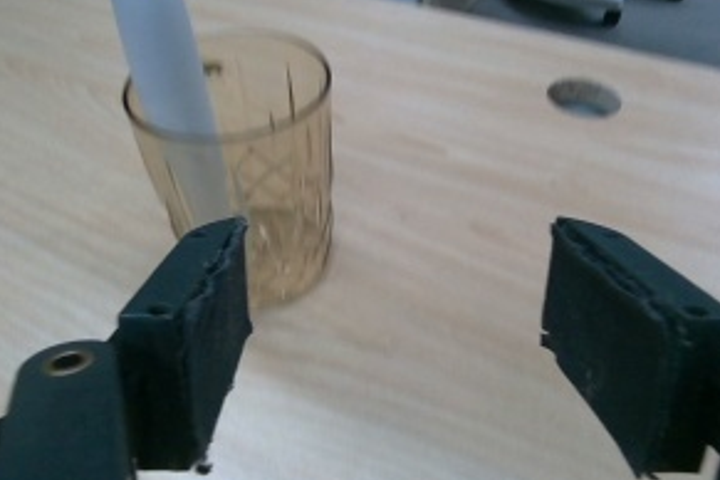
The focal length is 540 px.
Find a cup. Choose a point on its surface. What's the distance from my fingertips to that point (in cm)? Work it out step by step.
Where the fingertips would meet: pixel (392, 261), depth ≈ 11.2 cm
Cup: pixel (265, 68), depth ≈ 23.3 cm
Ahead = object depth - fingertip depth = 23.3 - 11.2 = 12.1 cm
Right of the fingertips ≈ -4.5 cm
Down from the fingertips ≈ -7.5 cm
Total distance = sqrt(ahead^2 + right^2 + down^2) = sqrt(12.1^2 + (-4.5)^2 + (-7.5)^2) = 14.9 cm
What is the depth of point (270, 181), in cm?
20.5
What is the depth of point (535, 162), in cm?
32.1
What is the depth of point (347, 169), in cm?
31.8
